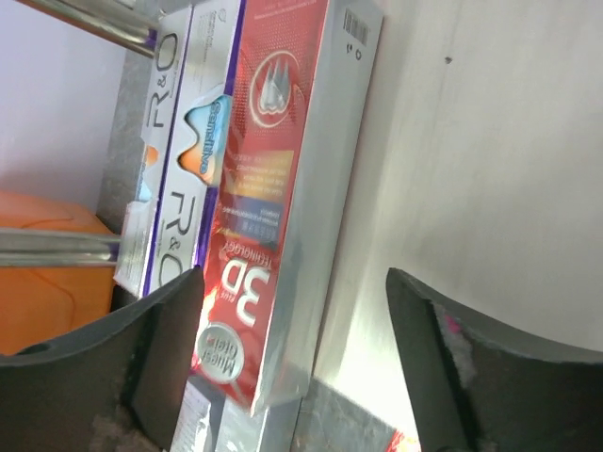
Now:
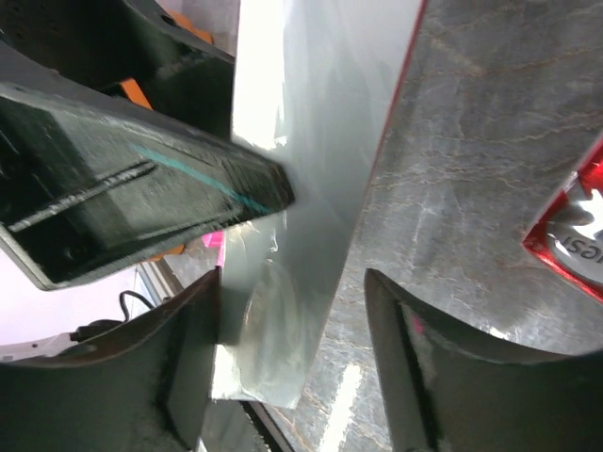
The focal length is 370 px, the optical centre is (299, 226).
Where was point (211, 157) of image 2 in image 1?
out of view
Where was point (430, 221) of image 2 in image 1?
out of view
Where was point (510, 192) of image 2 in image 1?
out of view
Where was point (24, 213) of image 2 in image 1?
out of view
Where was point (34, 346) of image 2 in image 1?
out of view
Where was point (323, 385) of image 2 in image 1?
out of view
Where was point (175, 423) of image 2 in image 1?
on the gripper
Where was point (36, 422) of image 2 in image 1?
on the gripper
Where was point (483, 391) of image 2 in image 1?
on the gripper
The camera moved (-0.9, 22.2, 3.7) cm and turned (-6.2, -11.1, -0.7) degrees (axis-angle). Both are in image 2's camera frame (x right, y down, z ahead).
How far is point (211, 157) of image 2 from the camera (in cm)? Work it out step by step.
In image 1: out of view, so can't triangulate
Depth by eye ≈ 9.0 cm
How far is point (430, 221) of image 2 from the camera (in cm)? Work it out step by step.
In image 1: out of view, so can't triangulate
Depth by eye ≈ 22.3 cm
